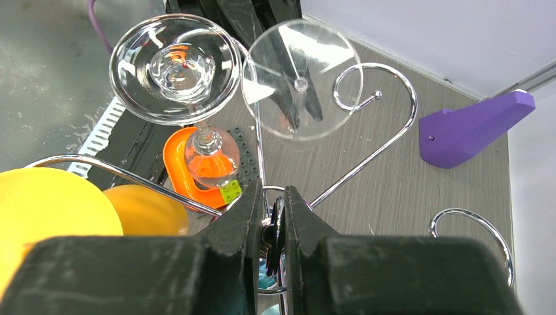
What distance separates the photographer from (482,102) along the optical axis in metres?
0.512

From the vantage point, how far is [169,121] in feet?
0.501

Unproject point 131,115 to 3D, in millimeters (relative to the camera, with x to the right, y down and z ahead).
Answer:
(-251, -72, 478)

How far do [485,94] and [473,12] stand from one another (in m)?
0.282

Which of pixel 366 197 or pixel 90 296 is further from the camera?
pixel 366 197

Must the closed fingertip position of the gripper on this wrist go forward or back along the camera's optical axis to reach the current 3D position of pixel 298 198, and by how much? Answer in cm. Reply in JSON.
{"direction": "back", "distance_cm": 2.9}

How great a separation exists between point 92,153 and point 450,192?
2.270ft

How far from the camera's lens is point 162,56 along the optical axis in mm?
158

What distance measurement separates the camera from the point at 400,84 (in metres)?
0.680

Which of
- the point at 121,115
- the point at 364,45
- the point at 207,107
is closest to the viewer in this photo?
the point at 207,107

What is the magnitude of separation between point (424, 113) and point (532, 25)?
279 millimetres

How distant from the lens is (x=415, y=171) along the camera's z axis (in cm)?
60.4

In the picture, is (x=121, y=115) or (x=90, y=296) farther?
(x=121, y=115)

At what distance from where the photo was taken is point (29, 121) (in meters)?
0.434

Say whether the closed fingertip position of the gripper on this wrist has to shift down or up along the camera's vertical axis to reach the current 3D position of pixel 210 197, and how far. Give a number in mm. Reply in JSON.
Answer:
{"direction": "down", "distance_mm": 44}

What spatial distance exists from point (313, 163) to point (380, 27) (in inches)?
16.88

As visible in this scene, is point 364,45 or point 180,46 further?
point 364,45

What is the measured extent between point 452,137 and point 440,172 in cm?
9.9

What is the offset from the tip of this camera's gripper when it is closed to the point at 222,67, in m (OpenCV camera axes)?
(-0.030, -0.069, 0.013)

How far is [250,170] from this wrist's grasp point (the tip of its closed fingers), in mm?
351

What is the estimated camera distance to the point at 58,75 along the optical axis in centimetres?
47.0

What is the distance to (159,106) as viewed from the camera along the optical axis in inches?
6.07

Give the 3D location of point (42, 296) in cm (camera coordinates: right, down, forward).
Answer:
(-2.6, 1.5, 3.0)

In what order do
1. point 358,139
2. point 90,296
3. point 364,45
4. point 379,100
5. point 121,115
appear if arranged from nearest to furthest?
point 90,296, point 121,115, point 358,139, point 379,100, point 364,45

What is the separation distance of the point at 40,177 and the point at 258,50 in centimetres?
12.0

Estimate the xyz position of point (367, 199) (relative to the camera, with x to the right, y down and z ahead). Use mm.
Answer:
(171, 80, 550)

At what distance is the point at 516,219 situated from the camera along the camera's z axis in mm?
635
